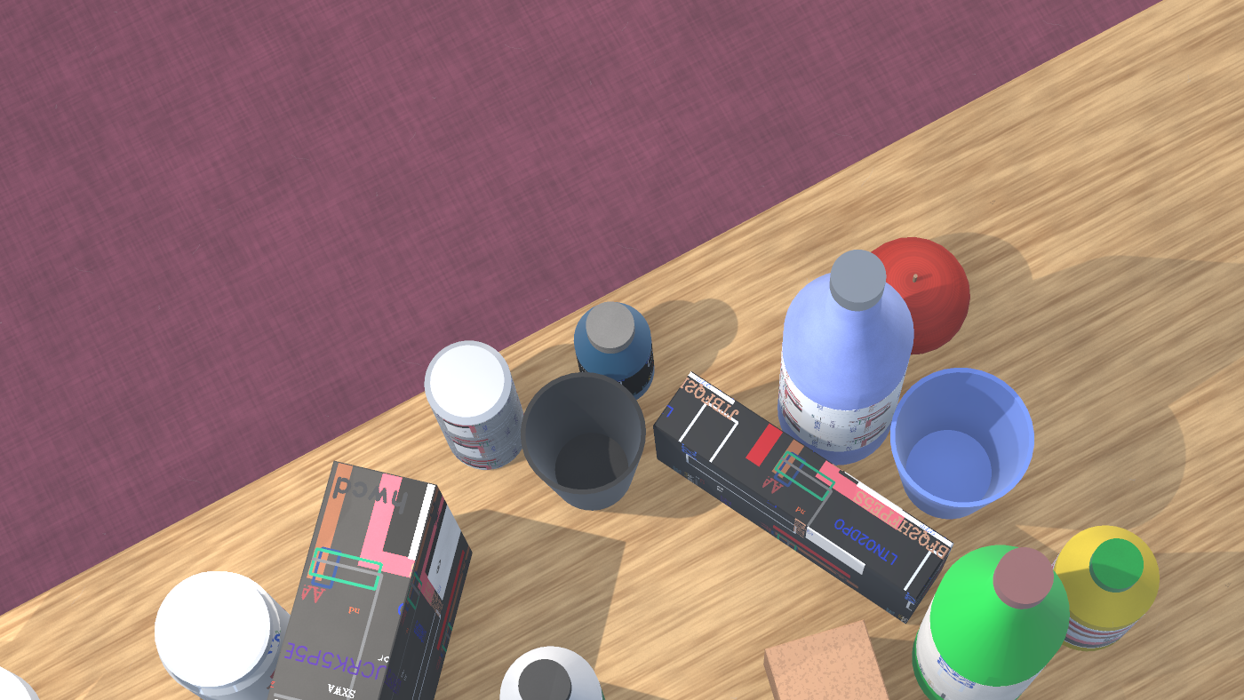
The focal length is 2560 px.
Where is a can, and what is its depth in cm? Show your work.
Pixel: (475, 404)
Endpoints: (436, 418), (516, 392)
Span in the image = √((516 − 436)² + (418 − 392)²) = 84 px
True span ≈ 5.1 cm
Depth = focal length × true span ÷ span in the image = 2560 × 5.1 ÷ 84 = 155.4 cm
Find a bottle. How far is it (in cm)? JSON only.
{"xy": [991, 625], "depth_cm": 140.1}
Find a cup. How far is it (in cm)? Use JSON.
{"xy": [960, 441], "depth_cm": 165.9}
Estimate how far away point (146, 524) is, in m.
2.380
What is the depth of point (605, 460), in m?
1.665
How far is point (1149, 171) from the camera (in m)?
1.706
